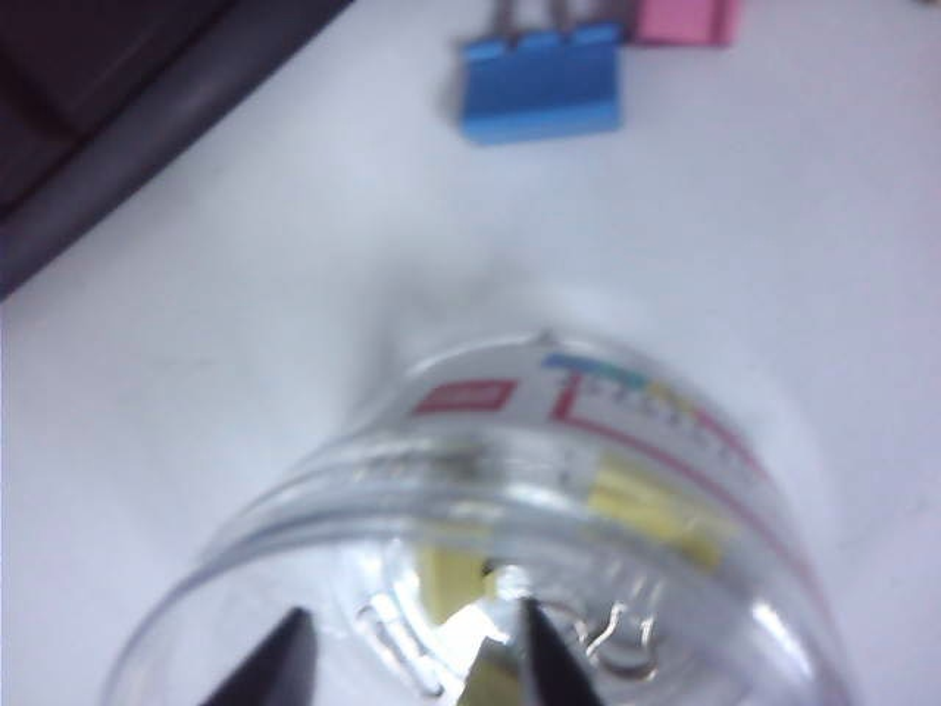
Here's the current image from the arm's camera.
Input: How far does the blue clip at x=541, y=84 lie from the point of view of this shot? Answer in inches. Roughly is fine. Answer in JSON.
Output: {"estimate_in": 4}
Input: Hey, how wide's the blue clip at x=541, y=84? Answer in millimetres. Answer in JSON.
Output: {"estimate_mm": 16}
